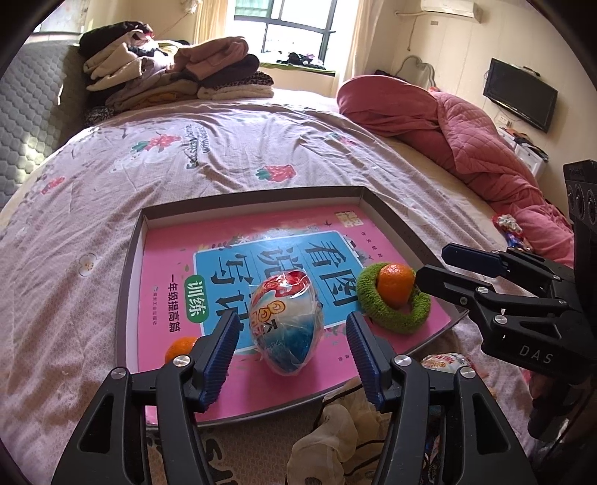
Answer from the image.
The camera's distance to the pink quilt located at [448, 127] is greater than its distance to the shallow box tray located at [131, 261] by 397mm.
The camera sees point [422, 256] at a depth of 242mm.
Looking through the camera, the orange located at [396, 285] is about 186mm away.
